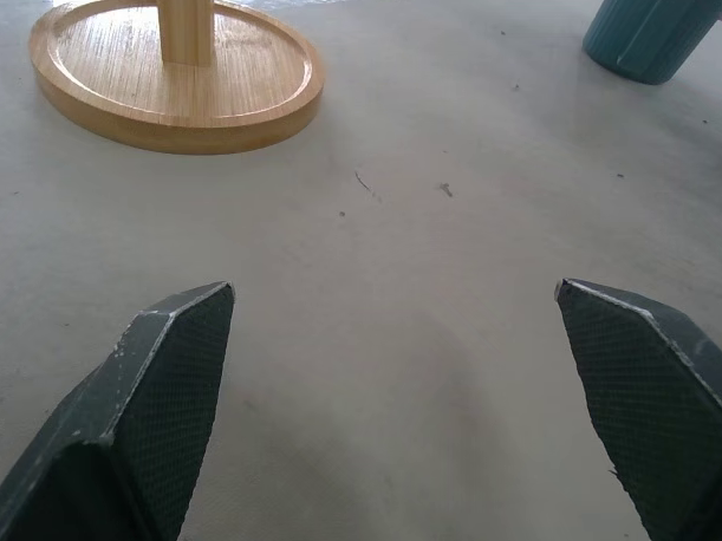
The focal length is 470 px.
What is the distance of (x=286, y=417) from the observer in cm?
11.5

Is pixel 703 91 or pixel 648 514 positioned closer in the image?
pixel 648 514

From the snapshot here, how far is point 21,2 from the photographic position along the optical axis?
0.23m

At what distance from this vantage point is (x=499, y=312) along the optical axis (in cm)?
15.4

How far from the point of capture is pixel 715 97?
34.9 cm

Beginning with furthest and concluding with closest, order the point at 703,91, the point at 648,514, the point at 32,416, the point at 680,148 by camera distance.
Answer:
the point at 703,91, the point at 680,148, the point at 32,416, the point at 648,514

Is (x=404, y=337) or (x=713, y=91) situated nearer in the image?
(x=404, y=337)

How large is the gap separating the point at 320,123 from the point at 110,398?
17.4 centimetres

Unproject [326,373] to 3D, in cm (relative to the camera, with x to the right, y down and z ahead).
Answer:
(-0.9, 2.8, 12.6)

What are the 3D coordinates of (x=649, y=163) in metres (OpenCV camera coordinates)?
(0.157, -0.059, 0.254)

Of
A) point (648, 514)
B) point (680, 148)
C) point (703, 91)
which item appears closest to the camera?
point (648, 514)

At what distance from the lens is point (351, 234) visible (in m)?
0.17

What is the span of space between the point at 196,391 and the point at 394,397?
6.0 cm

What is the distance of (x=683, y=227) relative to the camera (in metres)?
0.22

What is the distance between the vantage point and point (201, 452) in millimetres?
81

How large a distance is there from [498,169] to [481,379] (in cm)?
11.7

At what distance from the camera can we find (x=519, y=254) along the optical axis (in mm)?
178

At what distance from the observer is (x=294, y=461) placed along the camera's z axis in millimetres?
109

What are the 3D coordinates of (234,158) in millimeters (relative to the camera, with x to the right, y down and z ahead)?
(-49, -44, 180)

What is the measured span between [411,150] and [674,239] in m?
0.12

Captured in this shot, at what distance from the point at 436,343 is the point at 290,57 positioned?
0.16 metres

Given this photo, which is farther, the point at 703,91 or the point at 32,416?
the point at 703,91

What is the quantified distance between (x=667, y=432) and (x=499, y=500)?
5.5cm
